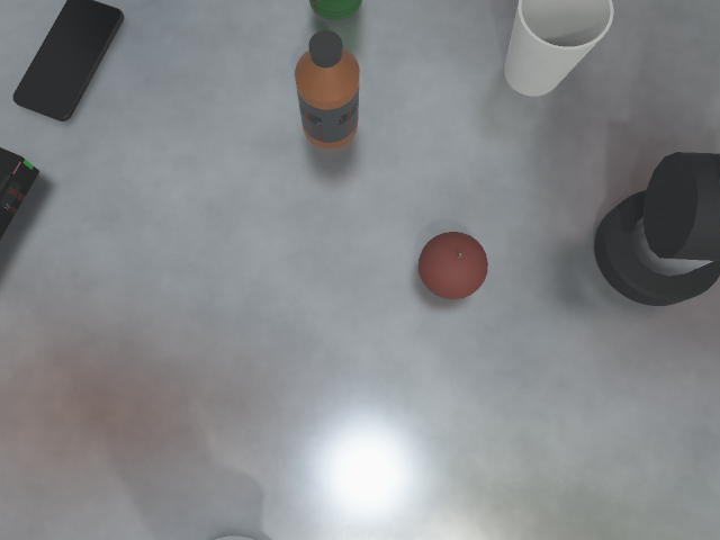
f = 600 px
> Which is closer: the bottle near (327, 91), the surface at (260, 8)?
bottle near (327, 91)
> Please determine how far apart the phone near (69, 59) and the bottle near (327, 91) are. Give it in millimetres. A rough figure will do. Leave out the unit.
344
> In the actual world, the cup near (555, 26) is how far from the surface at (511, 402)? Give it in millimetres. A rough figure will do. Leave out the unit.
403
> What is the depth value of the phone near (69, 59)? Give it in millimetres. A rough figure will do. Leave out the unit.
686
> I need to know if the cup near (555, 26) is closer than 500 mm to the camera. (Y/N)
N
> If you measured straight from the surface at (485, 416) to the surface at (23, 89) with a ruler, what would you get? Give it in millimetres. A rough figure will do. Leave out the unit.
631
> How far into the scene is the surface at (680, 273), counting from the camera? Give it in millimetres. A rough figure will do. Leave out the unit.
606
